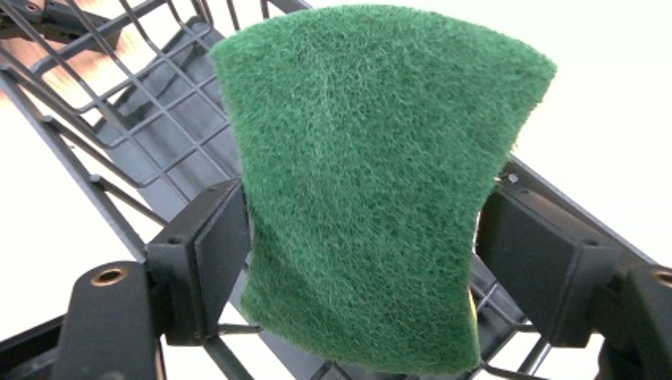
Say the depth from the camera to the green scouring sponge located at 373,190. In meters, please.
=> 0.082
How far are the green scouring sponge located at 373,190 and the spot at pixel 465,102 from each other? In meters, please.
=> 0.028
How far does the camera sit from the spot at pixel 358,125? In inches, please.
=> 3.2
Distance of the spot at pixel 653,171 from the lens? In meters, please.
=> 0.212
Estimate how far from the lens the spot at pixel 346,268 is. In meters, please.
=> 0.086
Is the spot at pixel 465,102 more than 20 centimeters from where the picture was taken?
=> nope
